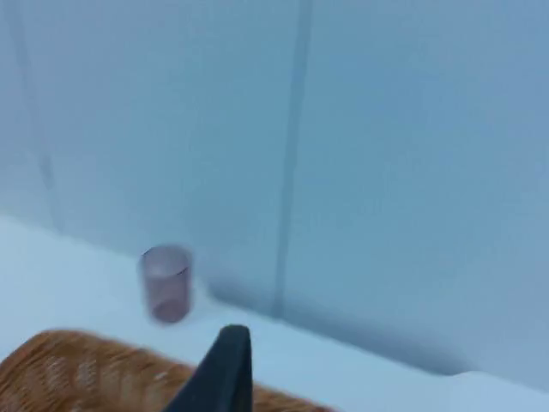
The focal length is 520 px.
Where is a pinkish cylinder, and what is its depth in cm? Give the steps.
Position in the image: (165, 284)
Endpoints: (165, 245), (165, 323)
Apparent span = 323 - 245 = 78 px
Real span ≈ 11.2 cm
Depth = focal length · real span / apparent span = 520 · 11.2 / 78 = 74.7 cm
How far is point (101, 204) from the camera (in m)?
0.849
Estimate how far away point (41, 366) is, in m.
0.591
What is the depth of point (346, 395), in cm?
68.3
